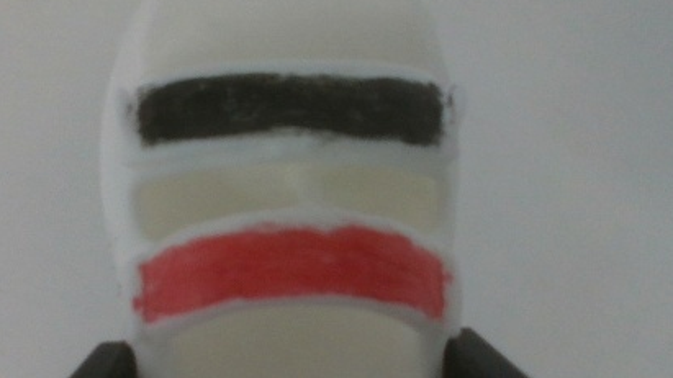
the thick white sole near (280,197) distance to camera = 10 centimetres
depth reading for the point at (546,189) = 26 centimetres
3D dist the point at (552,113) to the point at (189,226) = 19 centimetres
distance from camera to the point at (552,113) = 26 centimetres
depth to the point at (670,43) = 26 centimetres
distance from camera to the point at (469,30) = 25 centimetres
